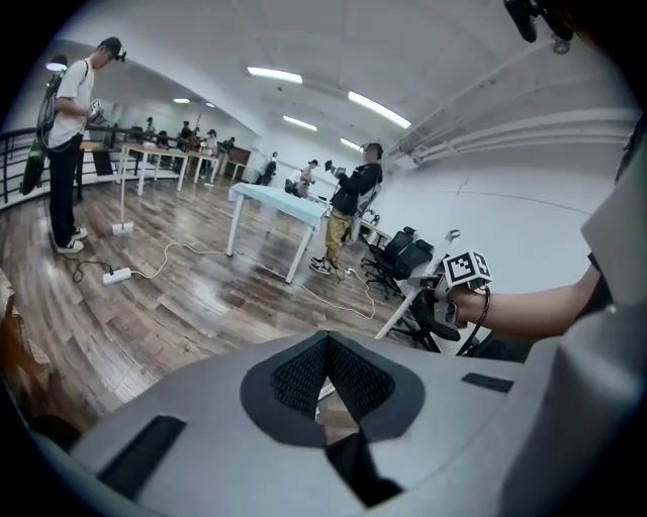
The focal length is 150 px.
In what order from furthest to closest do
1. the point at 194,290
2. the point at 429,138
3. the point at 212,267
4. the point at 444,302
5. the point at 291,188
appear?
the point at 429,138 → the point at 291,188 → the point at 212,267 → the point at 194,290 → the point at 444,302

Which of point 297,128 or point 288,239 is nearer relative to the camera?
point 288,239

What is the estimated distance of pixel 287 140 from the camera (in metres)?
4.967

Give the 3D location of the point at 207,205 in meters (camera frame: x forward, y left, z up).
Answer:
(2.243, 2.102, 0.906)

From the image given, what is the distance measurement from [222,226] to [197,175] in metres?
2.704

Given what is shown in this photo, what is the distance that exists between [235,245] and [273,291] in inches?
32.22

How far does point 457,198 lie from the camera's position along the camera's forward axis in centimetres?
208.7

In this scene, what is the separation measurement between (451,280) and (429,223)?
3.060 meters

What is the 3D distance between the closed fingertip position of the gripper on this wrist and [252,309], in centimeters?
116.8

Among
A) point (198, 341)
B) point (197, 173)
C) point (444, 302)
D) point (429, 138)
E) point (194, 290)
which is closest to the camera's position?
point (444, 302)

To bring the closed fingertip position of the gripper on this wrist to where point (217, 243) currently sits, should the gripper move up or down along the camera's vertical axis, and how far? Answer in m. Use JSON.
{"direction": "up", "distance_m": 0.197}

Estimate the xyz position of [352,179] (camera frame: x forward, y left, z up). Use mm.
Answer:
(1621, -296, 881)

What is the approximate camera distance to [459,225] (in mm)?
1903

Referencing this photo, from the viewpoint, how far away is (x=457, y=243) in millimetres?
1855

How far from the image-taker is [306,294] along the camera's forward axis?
5.046 ft

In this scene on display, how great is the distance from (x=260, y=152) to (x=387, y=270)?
20.774ft

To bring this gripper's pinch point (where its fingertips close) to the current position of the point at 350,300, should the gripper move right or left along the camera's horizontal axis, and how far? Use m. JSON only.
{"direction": "right", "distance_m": 0.282}

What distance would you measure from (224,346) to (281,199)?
1198 mm

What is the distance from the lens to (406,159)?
3427 millimetres

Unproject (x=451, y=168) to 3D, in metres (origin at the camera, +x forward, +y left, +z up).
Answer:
(2.394, -2.609, 1.849)

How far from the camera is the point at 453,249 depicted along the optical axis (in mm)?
1894

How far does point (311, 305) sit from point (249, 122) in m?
6.260

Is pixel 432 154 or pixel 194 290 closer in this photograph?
pixel 194 290

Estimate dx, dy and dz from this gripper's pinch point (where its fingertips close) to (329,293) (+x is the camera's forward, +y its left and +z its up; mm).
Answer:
(1626, -24, -375)

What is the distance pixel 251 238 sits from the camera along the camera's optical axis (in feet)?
6.575

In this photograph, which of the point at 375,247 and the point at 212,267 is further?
the point at 375,247

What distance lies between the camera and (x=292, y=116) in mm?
4418
